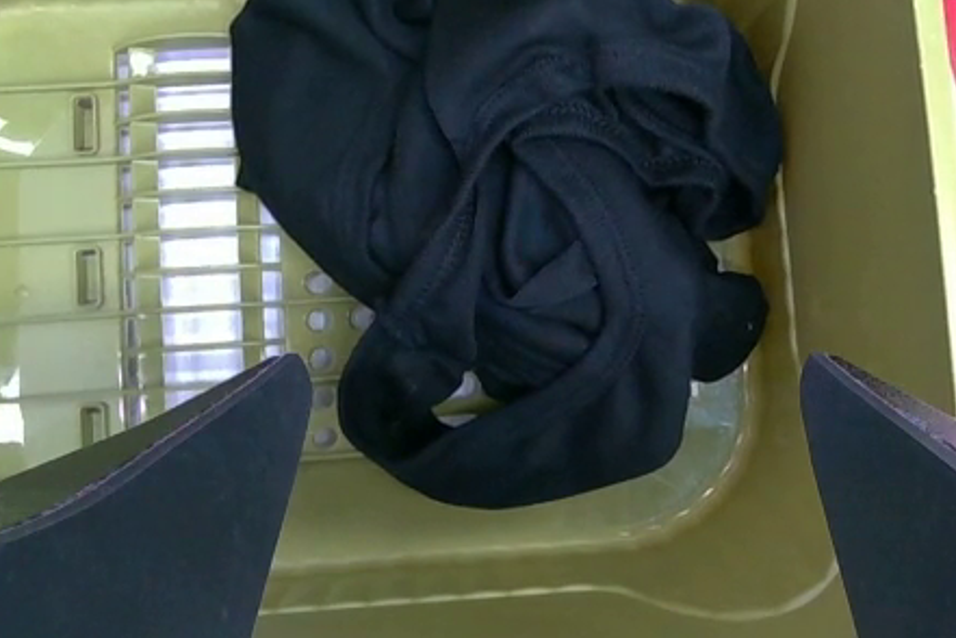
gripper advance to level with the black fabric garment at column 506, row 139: 13.2 cm
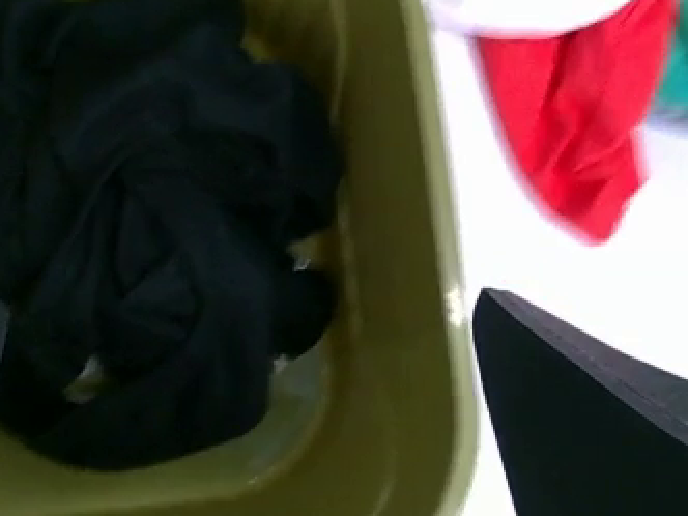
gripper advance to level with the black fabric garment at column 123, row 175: 14.2 cm
